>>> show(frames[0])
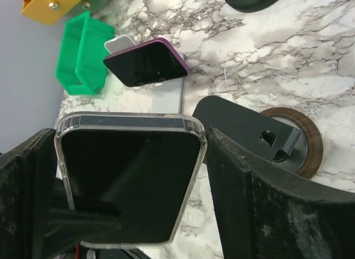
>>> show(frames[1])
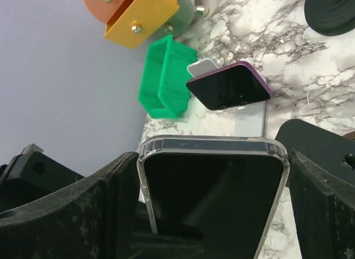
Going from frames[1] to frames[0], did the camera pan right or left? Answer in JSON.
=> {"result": "right"}
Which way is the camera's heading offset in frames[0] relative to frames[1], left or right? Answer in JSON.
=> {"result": "right"}
